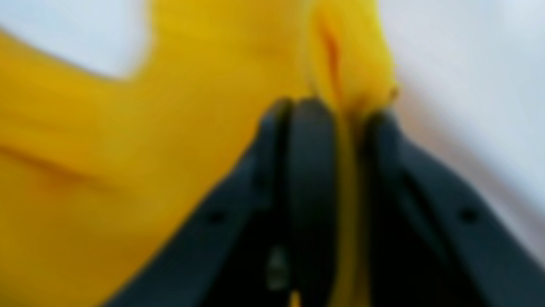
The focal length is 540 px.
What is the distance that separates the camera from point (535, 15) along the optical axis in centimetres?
14.2

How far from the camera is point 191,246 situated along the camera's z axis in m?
0.081

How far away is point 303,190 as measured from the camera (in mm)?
91

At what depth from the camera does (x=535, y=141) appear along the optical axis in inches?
5.61

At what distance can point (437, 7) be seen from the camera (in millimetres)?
155

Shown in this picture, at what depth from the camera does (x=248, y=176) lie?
0.317 ft

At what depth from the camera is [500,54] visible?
14.7 cm

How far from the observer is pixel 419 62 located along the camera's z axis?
0.158 metres

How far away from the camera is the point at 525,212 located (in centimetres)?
14.4
